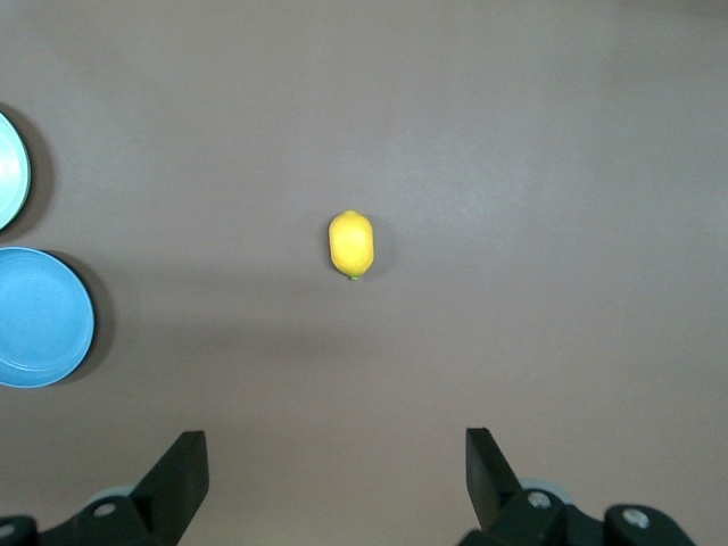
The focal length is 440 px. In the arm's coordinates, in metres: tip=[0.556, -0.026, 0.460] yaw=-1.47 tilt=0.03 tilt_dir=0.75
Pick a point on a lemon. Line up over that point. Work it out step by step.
Lemon: pixel (349, 230)
Spot straight below the gripper: (361, 286)
Error right in the image ≈ -0.012 m
Error up in the image ≈ 0.078 m
Image right, in the arm's axes = (cos(yaw), sin(yaw)) = (cos(-1.47), sin(-1.47)) = (0.101, -0.995)
Image up, in the arm's axes = (-sin(yaw), cos(yaw)) = (0.995, 0.101)
Move = error right · image right + error up · image up = -0.012 · (0.101, -0.995) + 0.078 · (0.995, 0.101) = (0.076, 0.020) m
Target = tip + move = (0.556, -0.026) + (0.076, 0.020) = (0.632, -0.006) m
Distance to move = √(0.076² + 0.020²) = 0.079 m
Lined up before moving (within 0.02 m)? 0.079 ≥ 0.02, so no
